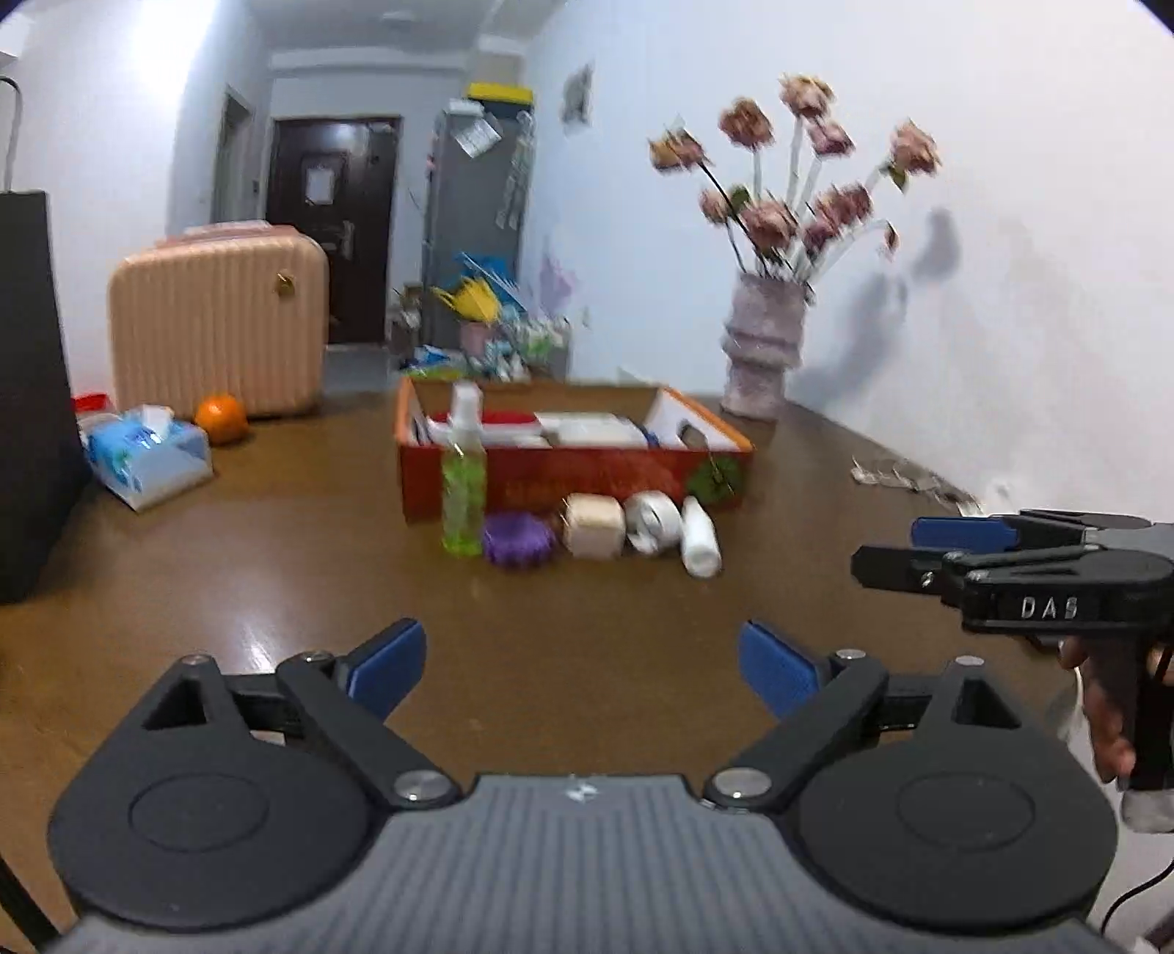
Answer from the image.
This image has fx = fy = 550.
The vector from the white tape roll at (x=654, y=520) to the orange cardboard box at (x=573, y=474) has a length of 3.2 in.
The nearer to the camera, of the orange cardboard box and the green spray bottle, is the green spray bottle.
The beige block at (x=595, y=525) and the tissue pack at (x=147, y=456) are 16.2 in apart.
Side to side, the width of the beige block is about 1.8 in.
